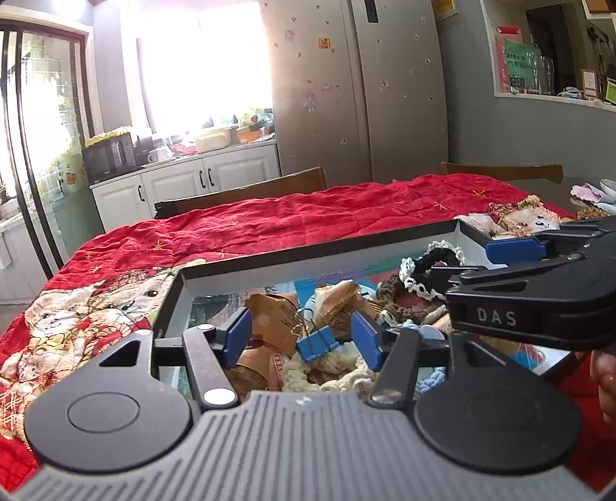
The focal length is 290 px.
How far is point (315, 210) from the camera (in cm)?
48.5
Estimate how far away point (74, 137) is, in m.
1.528
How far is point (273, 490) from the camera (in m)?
0.034
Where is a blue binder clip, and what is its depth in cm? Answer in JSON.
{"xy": [317, 343], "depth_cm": 17.8}
